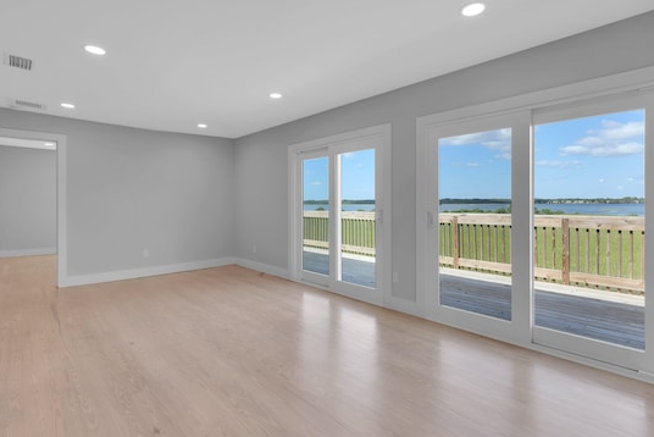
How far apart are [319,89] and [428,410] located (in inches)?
125

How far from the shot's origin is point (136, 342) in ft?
9.94

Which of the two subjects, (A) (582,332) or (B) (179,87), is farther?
(B) (179,87)

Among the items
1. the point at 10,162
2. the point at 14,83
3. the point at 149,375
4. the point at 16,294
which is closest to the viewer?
the point at 149,375

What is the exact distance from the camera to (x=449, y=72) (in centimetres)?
330

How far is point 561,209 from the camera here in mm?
2844

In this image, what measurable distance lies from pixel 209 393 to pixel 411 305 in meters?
2.25

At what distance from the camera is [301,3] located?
6.99ft

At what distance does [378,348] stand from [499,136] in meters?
2.13

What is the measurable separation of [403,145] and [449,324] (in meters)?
1.90

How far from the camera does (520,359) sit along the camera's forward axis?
268 centimetres

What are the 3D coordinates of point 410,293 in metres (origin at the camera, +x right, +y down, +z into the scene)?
(0.90, 0.80, 3.73)

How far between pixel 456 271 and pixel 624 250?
1.44 meters

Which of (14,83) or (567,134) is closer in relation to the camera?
(567,134)

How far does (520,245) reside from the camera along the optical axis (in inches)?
113

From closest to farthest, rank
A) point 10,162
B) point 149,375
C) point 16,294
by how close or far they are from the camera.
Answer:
point 149,375 < point 16,294 < point 10,162

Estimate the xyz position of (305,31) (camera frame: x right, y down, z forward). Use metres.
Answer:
(-0.16, -1.37, 2.49)

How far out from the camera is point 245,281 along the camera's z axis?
5309 millimetres

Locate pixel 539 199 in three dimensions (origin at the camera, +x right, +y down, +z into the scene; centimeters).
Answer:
(178, -16, 289)

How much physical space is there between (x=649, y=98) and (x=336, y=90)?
265cm

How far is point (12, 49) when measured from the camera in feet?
9.00

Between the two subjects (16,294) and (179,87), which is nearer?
(179,87)

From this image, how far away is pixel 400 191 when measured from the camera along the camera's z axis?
3.79m
